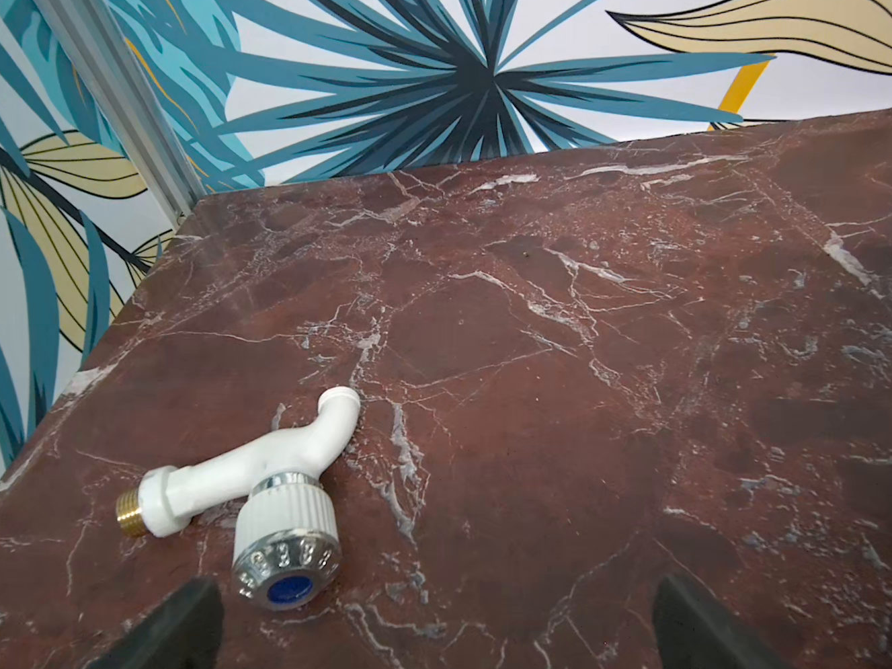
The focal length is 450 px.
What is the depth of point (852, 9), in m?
0.34
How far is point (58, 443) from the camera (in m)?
0.25
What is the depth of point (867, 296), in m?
0.23
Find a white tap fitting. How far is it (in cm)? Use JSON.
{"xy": [286, 532], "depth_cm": 15.8}
